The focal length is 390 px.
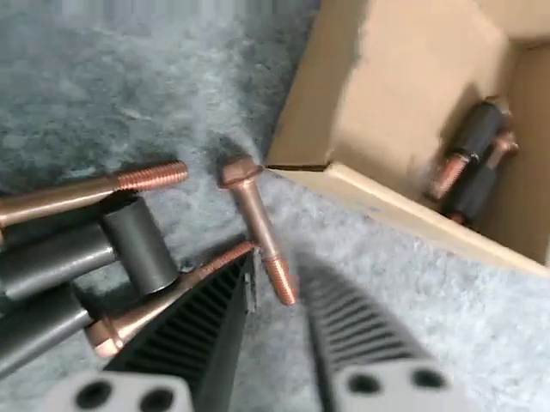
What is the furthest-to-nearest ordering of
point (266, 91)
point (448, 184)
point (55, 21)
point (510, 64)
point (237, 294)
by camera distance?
1. point (510, 64)
2. point (448, 184)
3. point (266, 91)
4. point (55, 21)
5. point (237, 294)

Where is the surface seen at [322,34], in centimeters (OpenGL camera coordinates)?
(2.1, 7.6, -17.2)

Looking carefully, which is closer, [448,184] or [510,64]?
[448,184]

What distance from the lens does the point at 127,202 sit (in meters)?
0.14

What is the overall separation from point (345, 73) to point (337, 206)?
2.98 inches

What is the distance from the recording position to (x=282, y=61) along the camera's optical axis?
0.18 metres

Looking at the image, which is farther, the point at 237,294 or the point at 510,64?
the point at 510,64

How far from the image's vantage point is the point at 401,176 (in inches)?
8.57

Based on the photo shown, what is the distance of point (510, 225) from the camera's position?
0.23 metres

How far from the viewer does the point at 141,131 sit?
0.15 m

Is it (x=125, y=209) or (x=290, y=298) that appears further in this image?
(x=290, y=298)

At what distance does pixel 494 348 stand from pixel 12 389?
0.28 metres

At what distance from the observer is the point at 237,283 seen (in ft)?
0.38

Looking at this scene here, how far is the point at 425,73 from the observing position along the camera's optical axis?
0.730ft

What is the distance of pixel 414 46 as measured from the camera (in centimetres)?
21.8

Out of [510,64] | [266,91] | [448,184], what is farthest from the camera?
[510,64]

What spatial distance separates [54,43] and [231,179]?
3.15 inches

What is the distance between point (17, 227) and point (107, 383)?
0.289ft

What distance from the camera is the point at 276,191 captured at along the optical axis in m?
0.18

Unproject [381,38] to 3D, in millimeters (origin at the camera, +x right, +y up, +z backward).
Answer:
(56, 90, -207)

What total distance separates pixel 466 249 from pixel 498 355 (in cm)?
12.0

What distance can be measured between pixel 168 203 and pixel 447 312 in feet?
0.60

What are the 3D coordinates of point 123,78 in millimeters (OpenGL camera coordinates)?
(-58, 49, -149)
